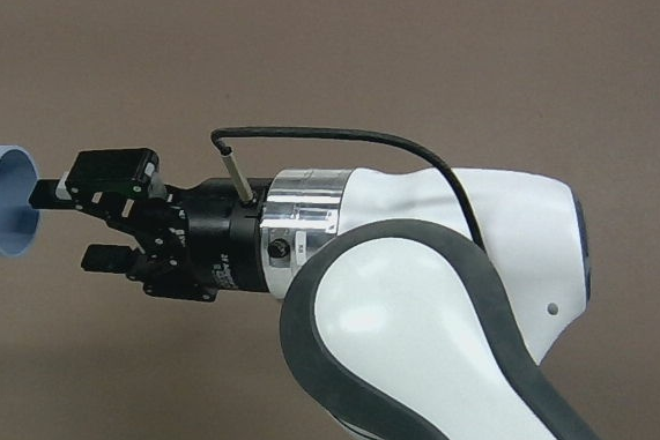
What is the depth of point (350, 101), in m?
0.875
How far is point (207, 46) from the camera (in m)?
0.877
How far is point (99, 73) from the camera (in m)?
0.876
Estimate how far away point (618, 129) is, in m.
0.874
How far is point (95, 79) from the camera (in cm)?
87.5
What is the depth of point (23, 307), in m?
0.849
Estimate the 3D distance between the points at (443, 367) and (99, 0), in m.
0.704
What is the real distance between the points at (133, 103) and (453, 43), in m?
0.364
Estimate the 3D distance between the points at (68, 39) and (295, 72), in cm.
25.5
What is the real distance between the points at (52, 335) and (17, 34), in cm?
34.0
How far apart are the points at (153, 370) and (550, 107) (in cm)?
52.6
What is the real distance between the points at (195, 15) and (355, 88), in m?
0.196
